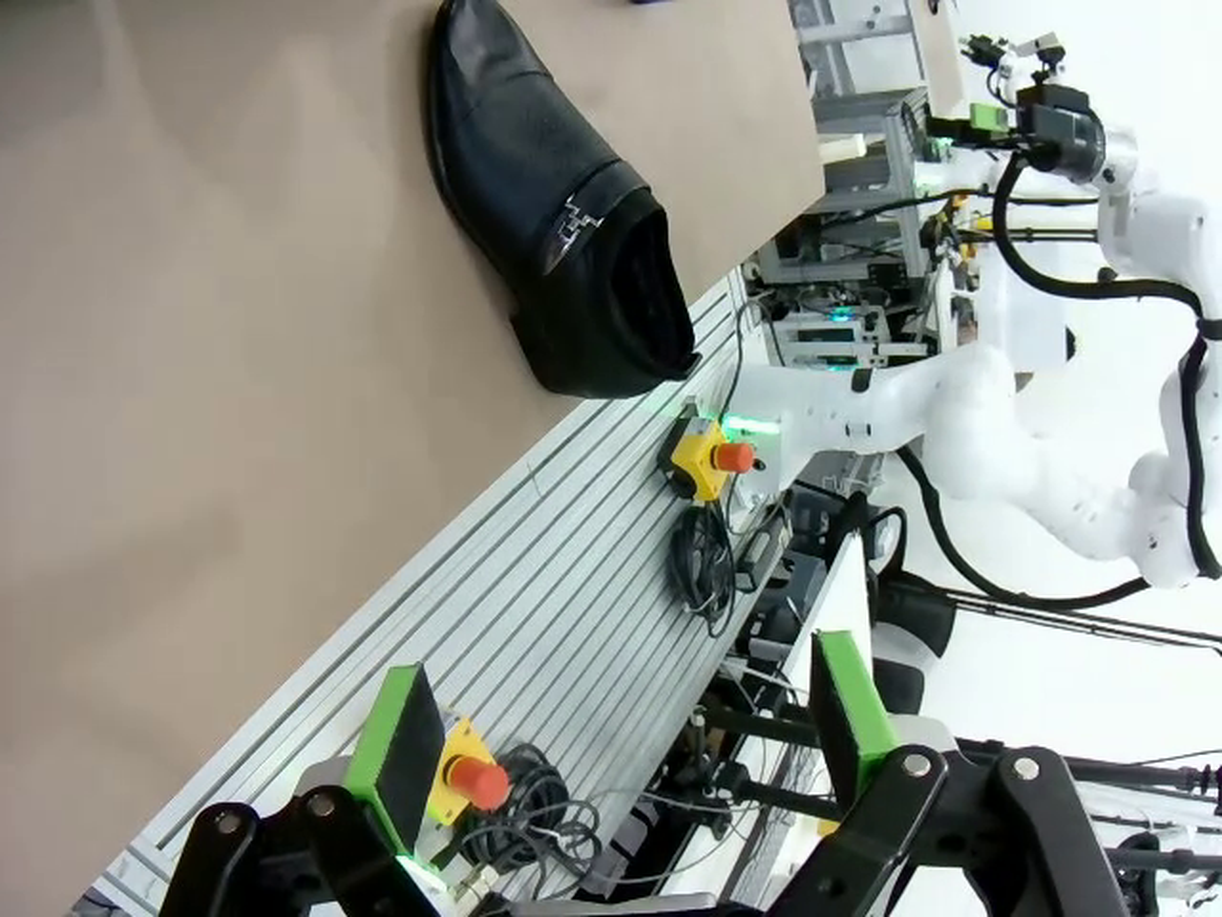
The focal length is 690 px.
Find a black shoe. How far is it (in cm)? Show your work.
Position in the image: (558, 211)
Opposite edges: (472, 238), (621, 159)
Size in pixels = sqrt((621 - 472)**2 + (238 - 159)**2) = 169 px
Real size ~ 9.9 cm
Distance from the camera = focal length * real size / size in pixels = 690 * 9.9 / 169 = 40.4 cm
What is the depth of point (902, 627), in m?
2.695
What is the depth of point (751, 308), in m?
1.048
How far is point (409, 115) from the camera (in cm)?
34.5
